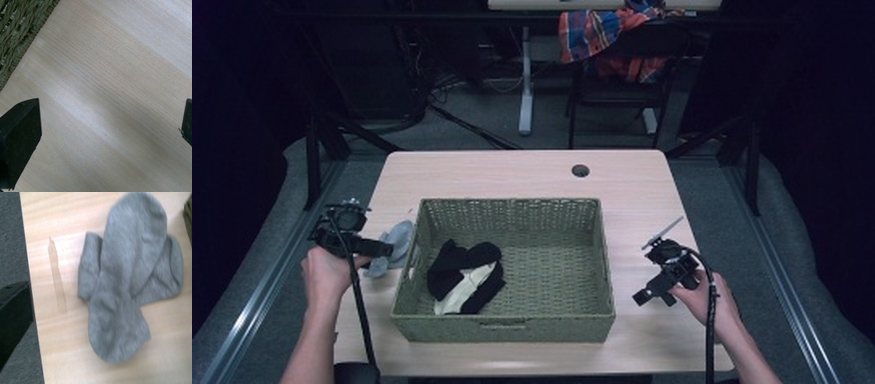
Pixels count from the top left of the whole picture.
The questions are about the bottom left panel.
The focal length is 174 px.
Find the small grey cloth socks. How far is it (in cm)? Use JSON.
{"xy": [129, 279], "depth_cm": 18.3}
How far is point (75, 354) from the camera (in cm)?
18.4
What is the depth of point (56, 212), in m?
0.208
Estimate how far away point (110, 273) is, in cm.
18.4
